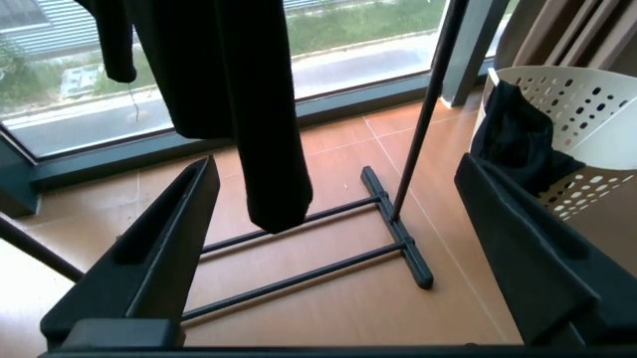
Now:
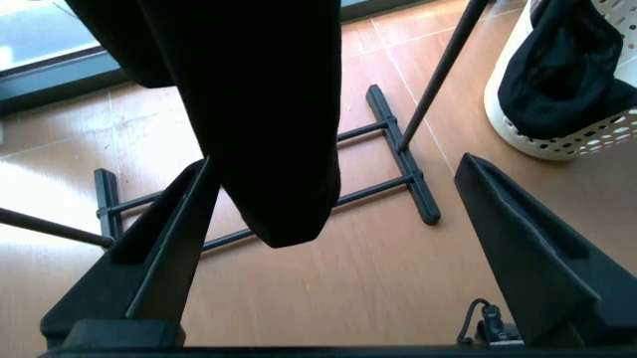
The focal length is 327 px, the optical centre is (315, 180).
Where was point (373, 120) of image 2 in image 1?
[368, 195]
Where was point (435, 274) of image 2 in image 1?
[434, 337]
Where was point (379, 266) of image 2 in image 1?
[378, 328]
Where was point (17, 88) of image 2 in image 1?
[60, 168]
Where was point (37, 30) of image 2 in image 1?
[93, 122]
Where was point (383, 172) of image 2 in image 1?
[378, 241]
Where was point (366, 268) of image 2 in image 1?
[366, 331]
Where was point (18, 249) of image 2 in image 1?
[29, 311]
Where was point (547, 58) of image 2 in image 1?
[500, 136]
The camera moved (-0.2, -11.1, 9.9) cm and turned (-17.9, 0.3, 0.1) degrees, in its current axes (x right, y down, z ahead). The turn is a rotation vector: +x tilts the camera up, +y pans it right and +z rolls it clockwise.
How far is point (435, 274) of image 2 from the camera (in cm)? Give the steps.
In image 1: (434, 337)
Lens distortion: small
Without the rotation = (434, 337) rotated by (17.9, -0.3, -0.1) degrees = (422, 224)
Parallax in y = 224 - 274 = -50 px
Pixels from centre = 224 - 180 = 44 px
Depth = (focal length × move down - pixels from centre × move ahead) / parallax = (327 × (-11.1) - 44 × 9.9) / (-50) = (-3629.7 - 435.6) / (-50) = -4065.3 / (-50) = 81.3 cm
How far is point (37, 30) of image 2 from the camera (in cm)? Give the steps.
In image 1: (93, 122)
Lens distortion: small
Without the rotation = (93, 122) rotated by (17.9, -0.3, -0.1) degrees = (65, 6)
Parallax in x = 65 - 37 = 28 px
Pixels from centre = 65 - 315 = -250 px
Depth = (focal length × move right - pixels from centre × move ahead) / parallax = (327 × (-0.2) - (-250) × 9.9) / 28 = (-65.4 - (-2475)) / 28 = 2409.6 / 28 = 86.1 cm
